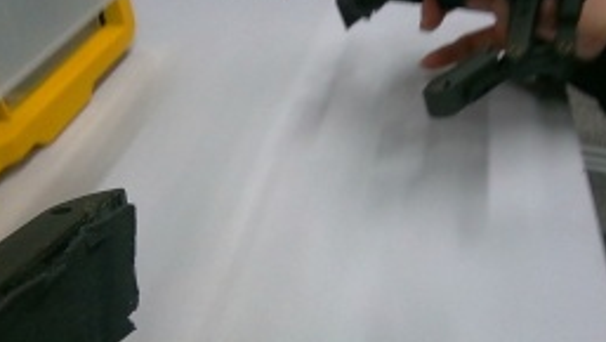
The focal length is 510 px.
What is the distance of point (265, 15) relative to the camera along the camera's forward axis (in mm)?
460

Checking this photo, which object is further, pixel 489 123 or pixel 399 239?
pixel 489 123

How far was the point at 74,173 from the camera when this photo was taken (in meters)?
0.308

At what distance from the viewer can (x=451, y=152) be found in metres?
0.321

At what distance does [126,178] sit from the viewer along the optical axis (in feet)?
0.999

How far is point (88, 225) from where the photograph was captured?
8.2 centimetres

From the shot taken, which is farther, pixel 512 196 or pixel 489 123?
pixel 489 123

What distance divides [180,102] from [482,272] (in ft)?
0.748

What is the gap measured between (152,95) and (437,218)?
0.215m

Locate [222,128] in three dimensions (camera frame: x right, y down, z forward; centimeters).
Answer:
(-5.1, -2.7, 34.0)

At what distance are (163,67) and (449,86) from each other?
0.766ft

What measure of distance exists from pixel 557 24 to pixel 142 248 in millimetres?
234

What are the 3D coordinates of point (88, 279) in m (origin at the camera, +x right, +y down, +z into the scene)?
(-0.032, 0.016, 0.079)

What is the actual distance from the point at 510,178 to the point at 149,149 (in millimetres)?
222

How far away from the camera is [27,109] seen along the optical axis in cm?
31.3

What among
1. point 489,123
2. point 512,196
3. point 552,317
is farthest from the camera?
point 489,123

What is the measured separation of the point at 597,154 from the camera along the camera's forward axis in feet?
4.017

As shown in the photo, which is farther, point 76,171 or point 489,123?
point 489,123

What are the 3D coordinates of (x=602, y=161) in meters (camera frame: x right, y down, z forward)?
(0.734, -0.023, 1.204)

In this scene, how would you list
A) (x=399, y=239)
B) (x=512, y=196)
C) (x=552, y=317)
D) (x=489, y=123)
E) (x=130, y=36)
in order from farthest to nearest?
1. (x=130, y=36)
2. (x=489, y=123)
3. (x=512, y=196)
4. (x=399, y=239)
5. (x=552, y=317)

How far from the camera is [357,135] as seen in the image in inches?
13.14

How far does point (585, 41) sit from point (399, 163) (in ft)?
0.424

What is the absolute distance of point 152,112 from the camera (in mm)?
353
